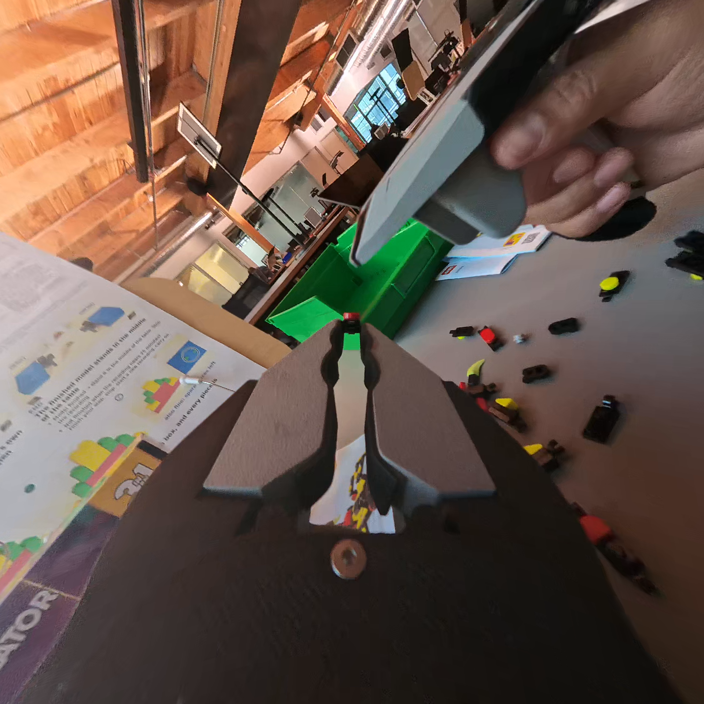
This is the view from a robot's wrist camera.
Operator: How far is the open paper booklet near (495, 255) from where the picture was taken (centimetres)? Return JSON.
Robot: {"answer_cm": 29}
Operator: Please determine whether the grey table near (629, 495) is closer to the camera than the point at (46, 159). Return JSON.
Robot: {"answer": true}
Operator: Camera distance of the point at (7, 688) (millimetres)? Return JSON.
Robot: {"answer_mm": 136}
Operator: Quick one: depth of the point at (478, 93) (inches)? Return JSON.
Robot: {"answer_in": 4}
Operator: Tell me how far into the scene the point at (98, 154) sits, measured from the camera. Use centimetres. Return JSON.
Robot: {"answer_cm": 358}
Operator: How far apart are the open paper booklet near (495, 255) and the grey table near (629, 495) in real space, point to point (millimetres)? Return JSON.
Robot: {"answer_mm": 239}
